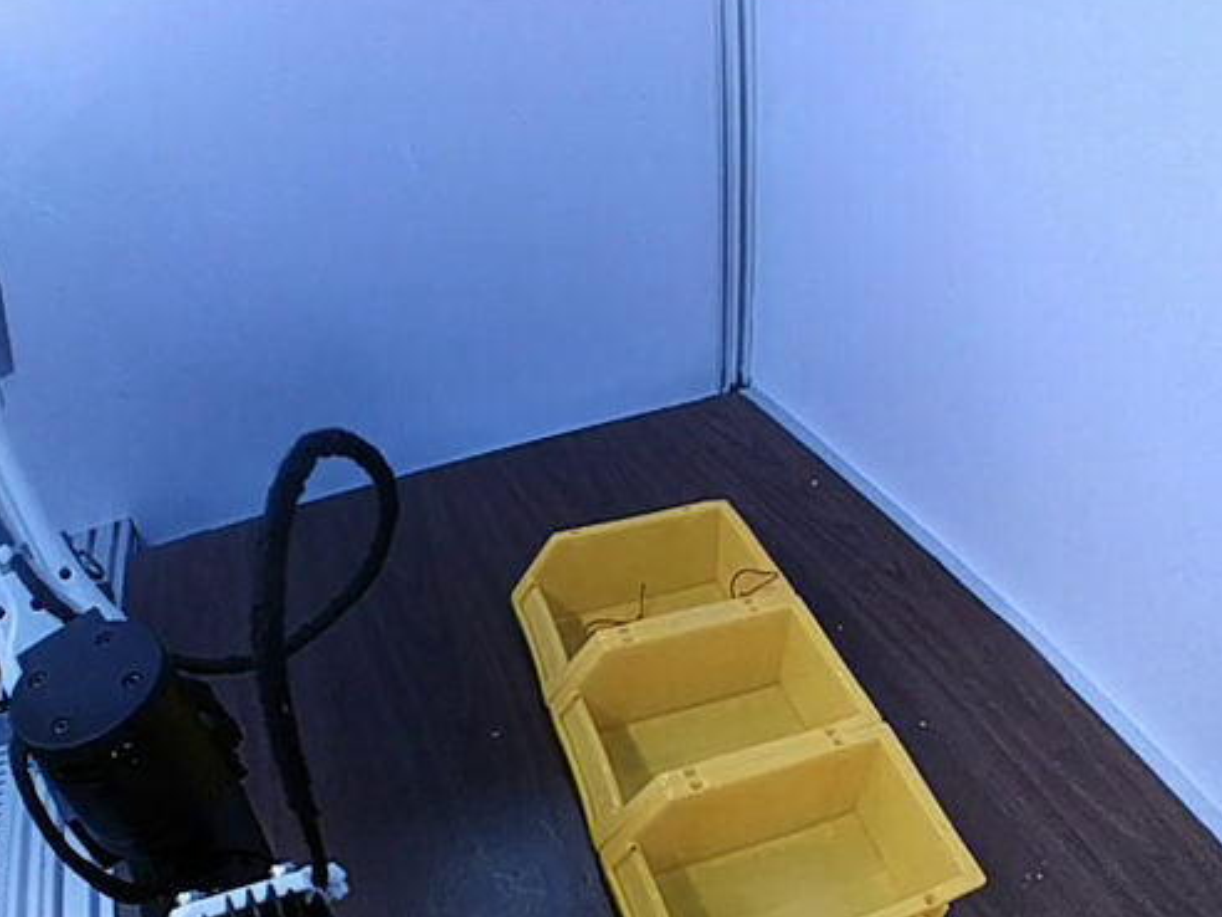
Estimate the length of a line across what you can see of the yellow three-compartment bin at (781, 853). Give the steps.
True span ≈ 18.4 cm
Edge pixels: (583, 801), (871, 701)
Span in pixels = sqrt((871 - 583)^2 + (801 - 701)^2) = 305 px
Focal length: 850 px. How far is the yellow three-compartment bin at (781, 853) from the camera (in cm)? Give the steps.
Distance from the camera = focal length * true span / span in pixels = 850 * 18.4 / 305 = 51.3 cm
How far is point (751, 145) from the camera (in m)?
0.817
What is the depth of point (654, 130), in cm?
80.1
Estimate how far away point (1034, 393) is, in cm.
57.1
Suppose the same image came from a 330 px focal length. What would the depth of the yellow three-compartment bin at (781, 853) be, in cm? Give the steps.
Distance from the camera = focal length * true span / span in pixels = 330 * 18.4 / 305 = 19.9 cm
